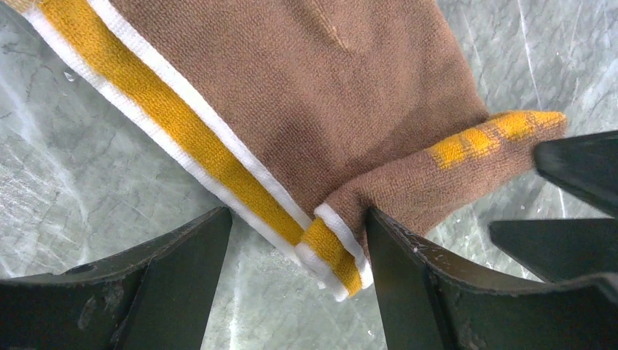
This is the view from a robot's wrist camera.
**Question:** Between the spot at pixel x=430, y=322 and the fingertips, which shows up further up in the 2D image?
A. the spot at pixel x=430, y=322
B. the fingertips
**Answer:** B. the fingertips

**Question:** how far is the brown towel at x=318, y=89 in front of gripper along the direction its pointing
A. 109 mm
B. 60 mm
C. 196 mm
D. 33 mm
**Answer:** D. 33 mm

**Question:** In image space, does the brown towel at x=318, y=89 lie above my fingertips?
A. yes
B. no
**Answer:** A. yes

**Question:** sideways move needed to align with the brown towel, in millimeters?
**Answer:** right: 10 mm

